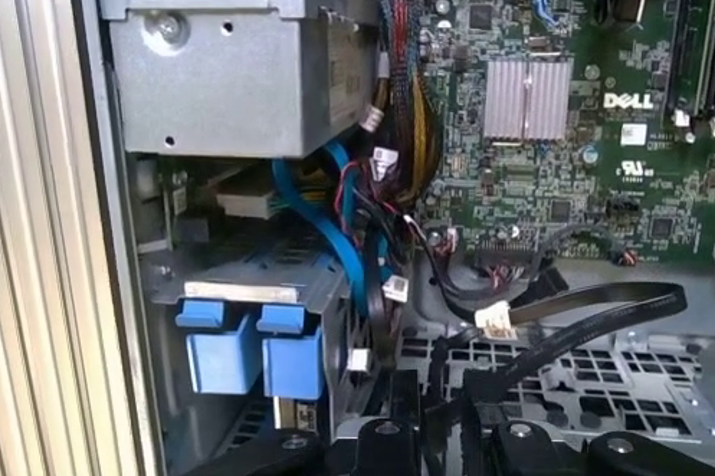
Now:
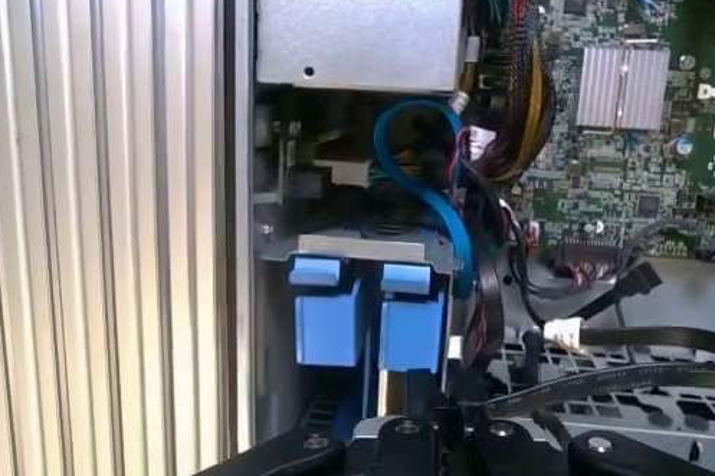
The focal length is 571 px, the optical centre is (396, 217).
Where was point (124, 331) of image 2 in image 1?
[84, 333]
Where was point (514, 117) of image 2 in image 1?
[403, 146]
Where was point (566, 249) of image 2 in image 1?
[482, 254]
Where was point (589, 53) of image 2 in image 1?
[493, 68]
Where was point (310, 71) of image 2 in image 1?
[170, 140]
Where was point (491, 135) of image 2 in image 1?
[393, 156]
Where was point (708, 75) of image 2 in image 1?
[613, 84]
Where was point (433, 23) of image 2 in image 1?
[276, 95]
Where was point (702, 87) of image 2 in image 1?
[608, 96]
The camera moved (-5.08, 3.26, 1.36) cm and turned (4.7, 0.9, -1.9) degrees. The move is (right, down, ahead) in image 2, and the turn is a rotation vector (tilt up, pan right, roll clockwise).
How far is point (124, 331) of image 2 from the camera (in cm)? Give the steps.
In image 1: (84, 333)
Lens distortion: small
Corrected for the turn = (84, 333) rotated by (-4.7, -0.9, 1.9) degrees = (61, 373)
Shift in x = 61 - 124 = -63 px
Pixels from centre = 61 - 396 = -335 px
Depth = (focal length * move right - pixels from centre * move ahead) / shift = (571 * (-5.08) - (-335) * 1.36) / (-63) = (-2900.68 - (-455.6)) / (-63) = -2445.08 / (-63) = 38.8 cm
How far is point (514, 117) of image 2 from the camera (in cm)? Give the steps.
In image 1: (403, 146)
Lens distortion: small
Corrected for the turn = (403, 146) rotated by (-4.7, -0.9, 1.9) degrees = (396, 193)
Shift in x = 396 - 514 = -118 px
Pixels from centre = 396 - 396 = 0 px
Depth = (focal length * move right - pixels from centre * move ahead) / shift = (571 * (-5.08) - 0 * 1.36) / (-118) = (-2900.68 - 0) / (-118) = -2900.68 / (-118) = 24.6 cm
